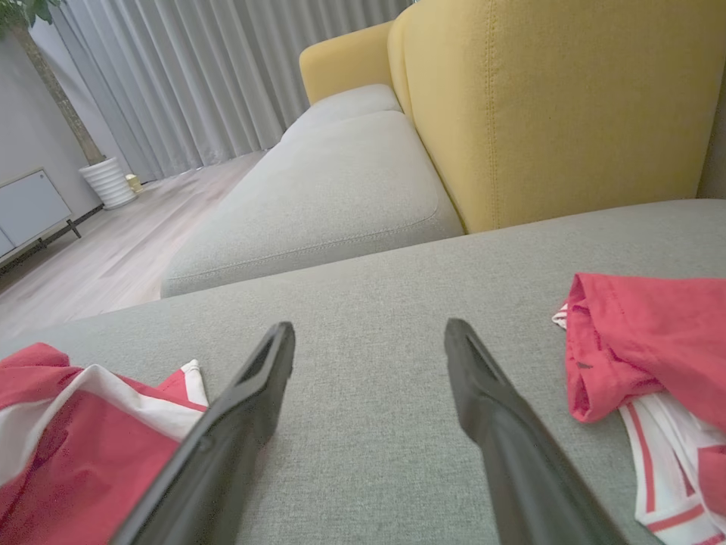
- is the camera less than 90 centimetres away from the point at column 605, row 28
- Yes
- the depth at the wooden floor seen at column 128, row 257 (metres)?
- 1.940 metres
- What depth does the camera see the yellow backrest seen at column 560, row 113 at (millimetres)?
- 459 millimetres
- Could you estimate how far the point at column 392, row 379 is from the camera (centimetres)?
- 25.6 centimetres
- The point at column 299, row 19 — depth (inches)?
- 128.4 inches
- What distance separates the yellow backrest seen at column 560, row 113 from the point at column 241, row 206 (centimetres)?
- 60.4 centimetres
